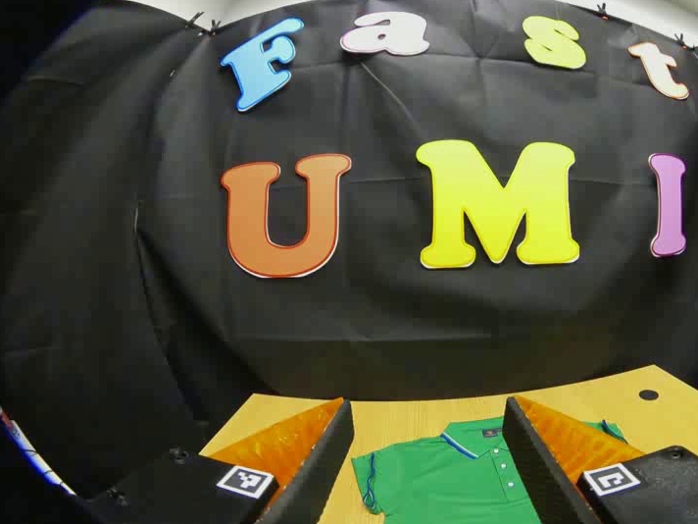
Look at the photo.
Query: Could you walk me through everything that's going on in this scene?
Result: A green polo shirt lies on a light wooden table, with two gripper fingers with orange inner parts and black-and-white square markers reaching in from the bottom. Behind the table hangs a black cloth backdrop decorated with large colorful letters that spell "Fast UMI".
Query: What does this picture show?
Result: It shows a two-fingered gripper in front of a wooden table with a green polo shirt on it, against a black backdrop with colorful letters reading "Fast UMI".
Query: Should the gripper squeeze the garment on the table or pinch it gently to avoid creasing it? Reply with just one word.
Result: Gently
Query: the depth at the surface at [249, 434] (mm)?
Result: 532
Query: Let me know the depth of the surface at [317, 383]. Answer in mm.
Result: 673
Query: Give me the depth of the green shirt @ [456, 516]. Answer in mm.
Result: 273
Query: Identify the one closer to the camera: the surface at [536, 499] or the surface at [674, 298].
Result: surface at [536, 499]
